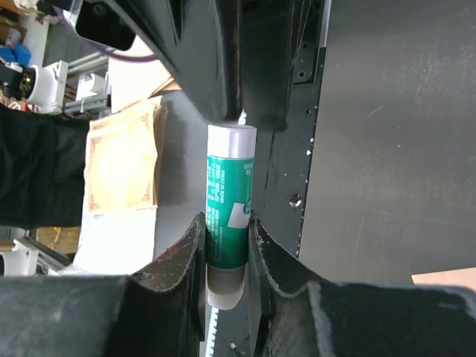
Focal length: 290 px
Could you tell me the width of the green-and-white glue stick at pixel (232,141), in centimetres? Return JSON.
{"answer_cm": 1.8}
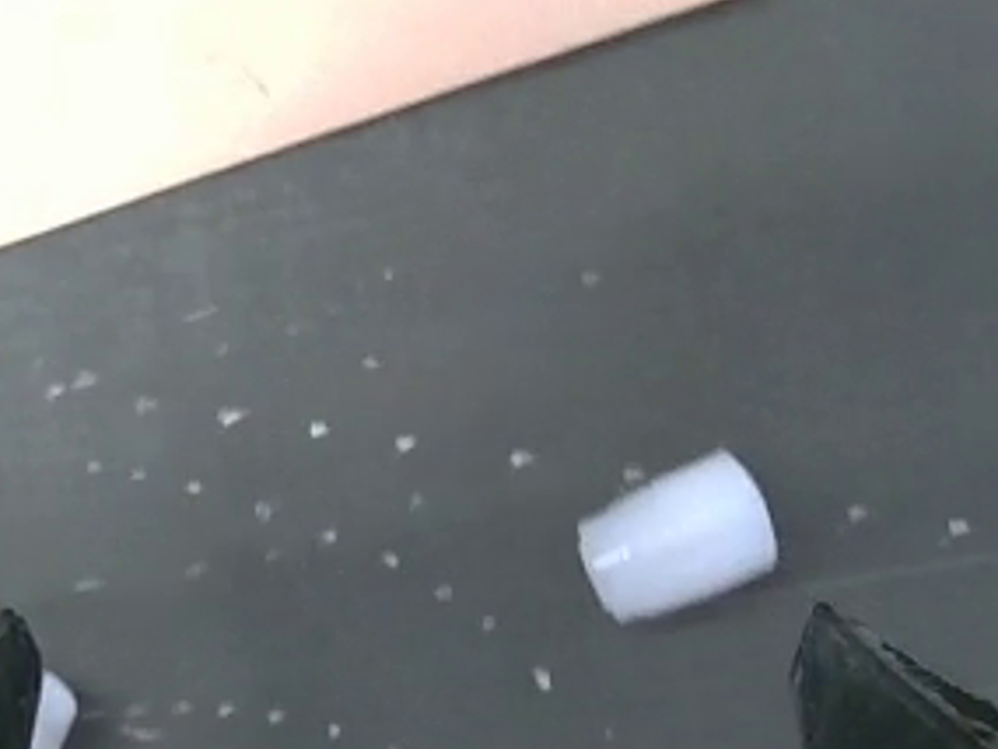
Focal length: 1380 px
Could you tell me the width of the small white cap at pixel (688,533), in centimetres? Return JSON.
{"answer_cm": 1.6}
